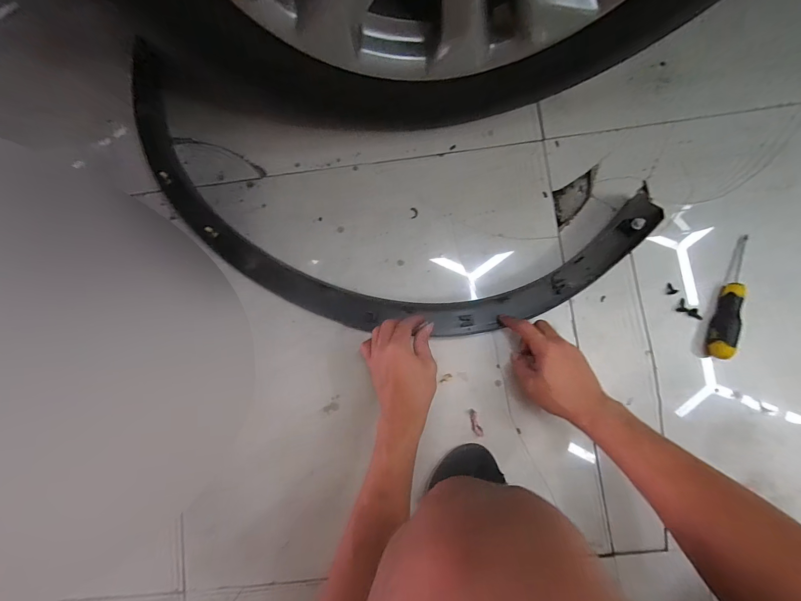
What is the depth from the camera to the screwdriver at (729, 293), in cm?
48.8
